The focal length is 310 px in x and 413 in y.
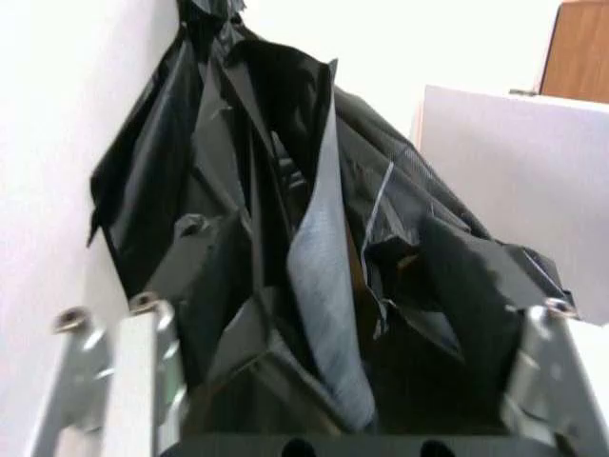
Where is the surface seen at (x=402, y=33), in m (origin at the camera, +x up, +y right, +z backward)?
(0.275, 0.186, -0.576)

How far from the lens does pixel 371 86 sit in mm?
552

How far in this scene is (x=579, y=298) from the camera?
55.3 centimetres

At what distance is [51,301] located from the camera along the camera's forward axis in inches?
11.56

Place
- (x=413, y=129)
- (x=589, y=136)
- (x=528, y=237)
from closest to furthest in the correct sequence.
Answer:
(x=589, y=136)
(x=528, y=237)
(x=413, y=129)

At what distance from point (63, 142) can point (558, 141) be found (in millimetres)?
683

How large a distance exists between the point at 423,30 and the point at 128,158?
0.58m

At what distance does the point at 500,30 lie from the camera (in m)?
0.88

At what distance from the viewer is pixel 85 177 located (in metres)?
0.29

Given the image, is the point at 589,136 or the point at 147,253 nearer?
the point at 147,253

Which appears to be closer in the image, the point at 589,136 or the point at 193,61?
the point at 193,61

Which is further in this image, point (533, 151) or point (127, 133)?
point (533, 151)

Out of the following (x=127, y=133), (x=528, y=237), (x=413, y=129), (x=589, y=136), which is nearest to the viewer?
(x=127, y=133)

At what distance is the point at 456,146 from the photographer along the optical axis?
0.65m

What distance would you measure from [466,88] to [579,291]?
346 millimetres

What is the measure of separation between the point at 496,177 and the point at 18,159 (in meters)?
0.71

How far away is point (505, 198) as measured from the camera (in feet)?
1.98

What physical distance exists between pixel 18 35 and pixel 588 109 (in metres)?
0.69

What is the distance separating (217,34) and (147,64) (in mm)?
72

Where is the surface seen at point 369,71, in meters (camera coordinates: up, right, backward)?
(0.206, 0.117, -0.538)

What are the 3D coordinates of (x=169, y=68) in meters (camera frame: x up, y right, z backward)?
(0.118, -0.129, -0.300)

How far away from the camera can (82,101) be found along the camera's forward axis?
0.899ft

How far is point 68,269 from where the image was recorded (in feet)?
0.98
